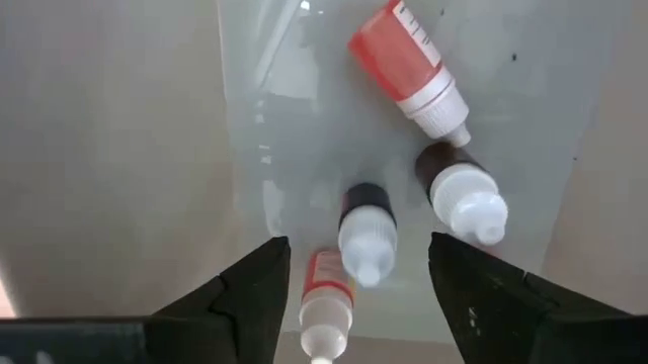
Question: Can you tell if the point at 257,170 is more than 9 cm away from the camera? (Y/N)
Answer: Y

Question: Can you tell if the point at 160,60 is more than 26 cm away from the camera? (Y/N)
Answer: N

Question: Can you tell if the point at 320,332 is more than 20 cm away from the camera? (Y/N)
Answer: N

Question: Can you tell if the point at 392,187 is more than 20 cm away from the camera? (Y/N)
Answer: N

